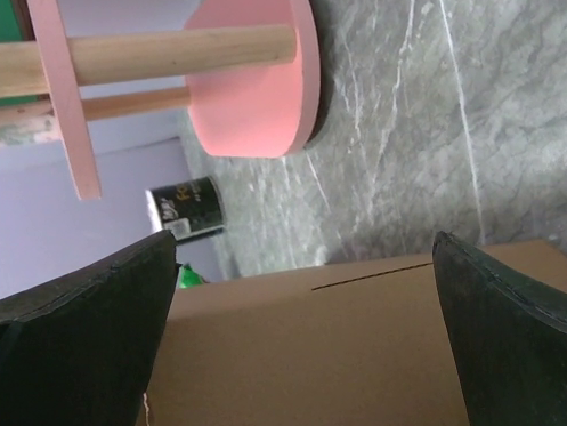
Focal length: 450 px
### From the camera, how far is the cardboard at x=323, y=364?
A. 3.3 cm B. 7.0 cm C. 14.8 cm
C

